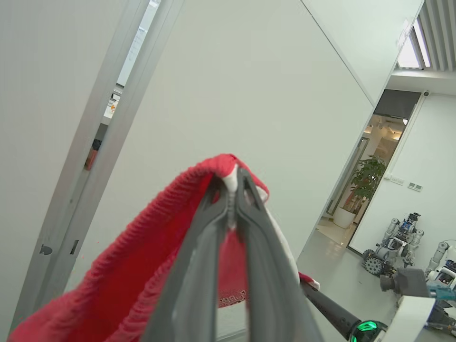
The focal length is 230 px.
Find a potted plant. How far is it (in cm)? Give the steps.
Location: (367, 176)
Edge pixels: (343, 227), (376, 156)
Size in the image = √((376 - 343)² + (227 - 156)²) = 78 px
True size ≈ 140.9 cm
Depth = focal length × true size / size in the image = 230 × 140.9 / 78 = 415.5 cm
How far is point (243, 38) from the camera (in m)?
0.529
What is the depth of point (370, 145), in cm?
418.4
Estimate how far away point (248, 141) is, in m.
0.644
